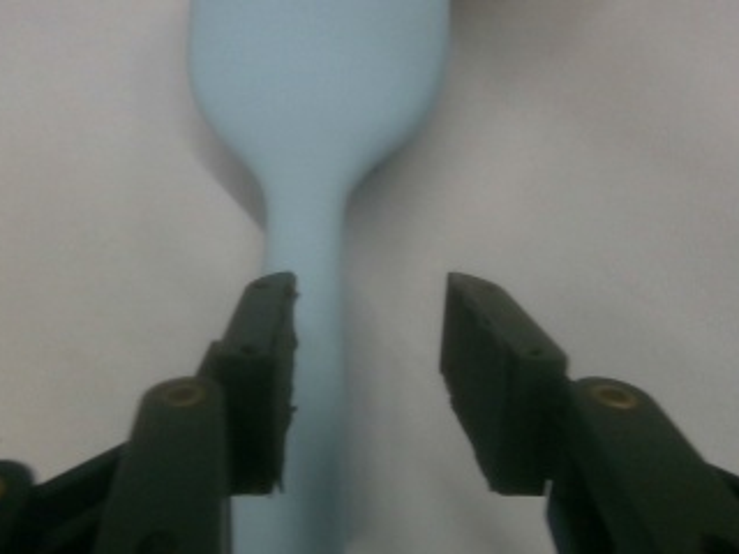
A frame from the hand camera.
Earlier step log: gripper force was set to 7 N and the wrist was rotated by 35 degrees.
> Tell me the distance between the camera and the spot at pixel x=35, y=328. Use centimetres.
15.4 centimetres
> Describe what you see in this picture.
A light blue spatula-like utensil lies on a pale, whitish surface, with the two dark fingers of my open gripper reaching in from the bottom.
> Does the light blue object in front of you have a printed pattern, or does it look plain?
It looks plain, with no printed pattern visible.
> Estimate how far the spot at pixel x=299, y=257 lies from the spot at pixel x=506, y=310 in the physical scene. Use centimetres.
5.4 centimetres
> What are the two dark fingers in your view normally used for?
They are used for gripping and holding objects.
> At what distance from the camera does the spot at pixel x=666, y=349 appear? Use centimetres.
14.9 centimetres
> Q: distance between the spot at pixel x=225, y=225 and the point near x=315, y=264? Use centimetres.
5.6 centimetres
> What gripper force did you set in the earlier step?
The gripper force was set to 7 N.
